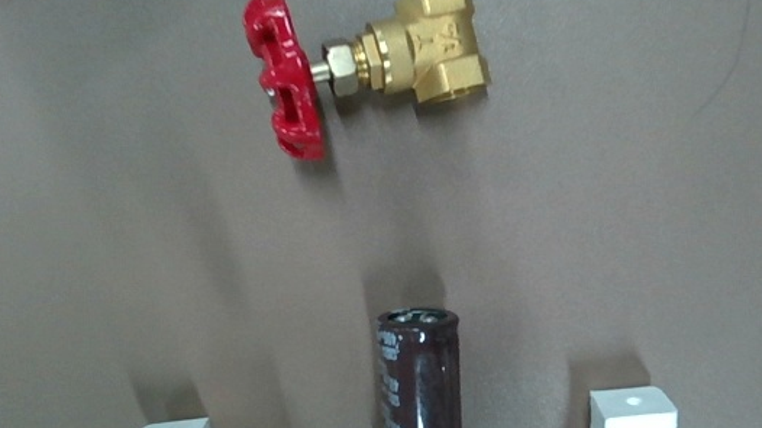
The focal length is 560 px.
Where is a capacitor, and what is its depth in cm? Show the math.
Position in the image: (417, 399)
Edge pixels: (382, 403), (459, 400)
Span in pixels = sqrt((459 - 382)**2 + (403 - 400)**2) = 77 px
Physical span ~ 2.6 cm
Distance from the camera = focal length * physical span / span in pixels = 560 * 2.6 / 77 = 18.9 cm
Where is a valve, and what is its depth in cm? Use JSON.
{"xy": [378, 61], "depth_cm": 17.5}
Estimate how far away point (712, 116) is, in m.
0.200
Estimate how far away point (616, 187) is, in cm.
20.6
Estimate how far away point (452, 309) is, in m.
0.216
